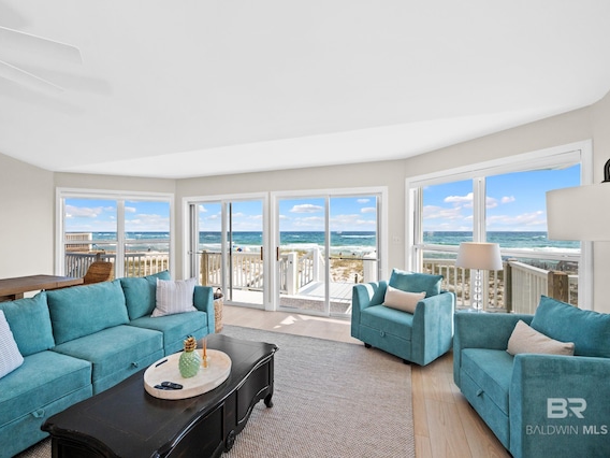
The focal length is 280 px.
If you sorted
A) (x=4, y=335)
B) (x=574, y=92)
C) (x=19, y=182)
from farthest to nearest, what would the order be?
(x=19, y=182), (x=574, y=92), (x=4, y=335)

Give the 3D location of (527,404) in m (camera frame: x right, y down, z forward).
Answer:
(1.22, 0.96, 1.60)

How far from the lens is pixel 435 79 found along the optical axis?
6.58 feet

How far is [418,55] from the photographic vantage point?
1.77 metres

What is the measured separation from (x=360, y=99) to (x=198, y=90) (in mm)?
1299

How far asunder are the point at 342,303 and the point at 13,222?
16.9 ft

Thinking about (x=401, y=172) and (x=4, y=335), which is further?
(x=401, y=172)

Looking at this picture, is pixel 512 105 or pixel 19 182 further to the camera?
pixel 19 182

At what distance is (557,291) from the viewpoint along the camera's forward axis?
2.70 metres

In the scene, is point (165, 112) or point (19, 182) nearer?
point (165, 112)

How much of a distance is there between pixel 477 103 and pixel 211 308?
3392 millimetres

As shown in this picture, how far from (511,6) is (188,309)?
3.62 metres

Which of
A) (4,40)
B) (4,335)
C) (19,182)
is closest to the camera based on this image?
(4,40)

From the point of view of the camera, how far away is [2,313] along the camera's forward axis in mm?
1921

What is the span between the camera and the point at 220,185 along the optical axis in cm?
513

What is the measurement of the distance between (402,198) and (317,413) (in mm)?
3075

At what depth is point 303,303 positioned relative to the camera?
5.12 meters

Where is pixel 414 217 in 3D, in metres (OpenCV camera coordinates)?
(1.59, -0.17, 4.23)

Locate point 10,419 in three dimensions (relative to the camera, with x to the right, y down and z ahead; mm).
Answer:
(-1703, 1099, 1564)

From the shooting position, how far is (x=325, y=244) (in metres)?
4.61

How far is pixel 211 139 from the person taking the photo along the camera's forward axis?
10.3 ft

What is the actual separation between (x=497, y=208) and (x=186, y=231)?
4.98 m

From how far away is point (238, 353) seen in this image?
7.03 feet
